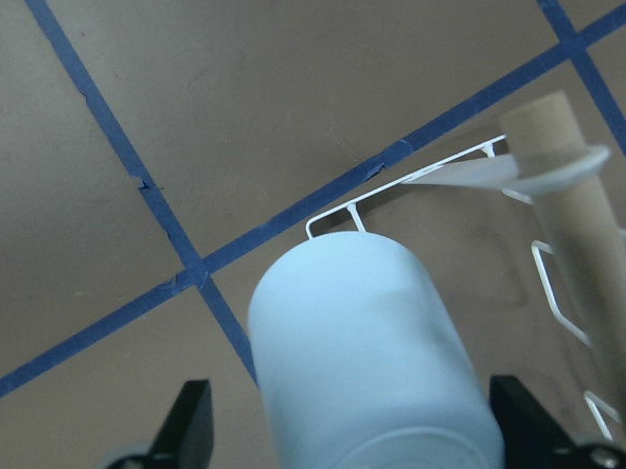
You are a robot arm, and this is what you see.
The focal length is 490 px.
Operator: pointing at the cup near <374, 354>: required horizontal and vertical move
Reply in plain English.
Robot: Lining the jaws up with the cup near <374, 354> requires a translation of 0.005 meters to the right and 0.024 meters up.
